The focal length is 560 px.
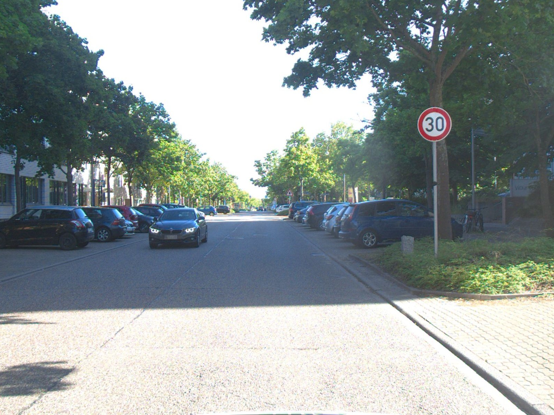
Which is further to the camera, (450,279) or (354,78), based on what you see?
(354,78)

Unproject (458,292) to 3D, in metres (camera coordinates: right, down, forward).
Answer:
(2.93, 1.31, 9.05)

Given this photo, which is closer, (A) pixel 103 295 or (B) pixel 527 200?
(A) pixel 103 295

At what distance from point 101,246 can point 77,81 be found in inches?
266

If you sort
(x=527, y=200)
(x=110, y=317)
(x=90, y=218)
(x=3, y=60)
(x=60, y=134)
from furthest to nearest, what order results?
(x=527, y=200)
(x=60, y=134)
(x=90, y=218)
(x=3, y=60)
(x=110, y=317)

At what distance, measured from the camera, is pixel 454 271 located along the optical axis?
31.2 feet

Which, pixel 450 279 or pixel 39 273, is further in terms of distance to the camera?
pixel 39 273

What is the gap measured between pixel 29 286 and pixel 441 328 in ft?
26.0

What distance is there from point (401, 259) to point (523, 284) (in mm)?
2988

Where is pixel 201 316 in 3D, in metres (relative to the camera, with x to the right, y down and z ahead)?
(-1.05, 1.45, 7.78)

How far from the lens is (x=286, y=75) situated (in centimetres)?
1659

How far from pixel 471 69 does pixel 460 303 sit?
7.94 m

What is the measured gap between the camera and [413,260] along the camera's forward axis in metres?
11.0

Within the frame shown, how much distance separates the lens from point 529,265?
968 centimetres

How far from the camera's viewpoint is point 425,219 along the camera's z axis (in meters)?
19.2

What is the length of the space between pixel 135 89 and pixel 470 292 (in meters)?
41.3

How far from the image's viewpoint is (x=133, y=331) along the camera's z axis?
21.6ft

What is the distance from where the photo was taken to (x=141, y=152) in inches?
1839

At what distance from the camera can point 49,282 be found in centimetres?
1143

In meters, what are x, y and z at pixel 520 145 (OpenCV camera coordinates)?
(10.22, -2.47, 23.55)

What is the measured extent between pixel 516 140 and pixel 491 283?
1665cm

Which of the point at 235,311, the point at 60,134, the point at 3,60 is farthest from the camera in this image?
the point at 60,134

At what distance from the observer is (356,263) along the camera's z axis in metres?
14.3
